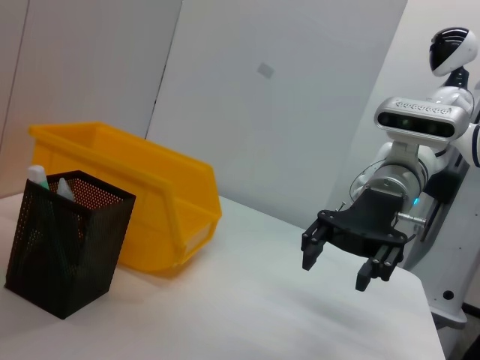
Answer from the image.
Prompt: How much is the width of the pen holder? I need it in meters.
Response: 0.097m

Prompt: Could you estimate how far the pen holder is from the camera? I need it in meters.
Response: 0.399m

Prompt: How far is the yellow trash can from where the picture was taken? I need it in meters.
Response: 0.623m

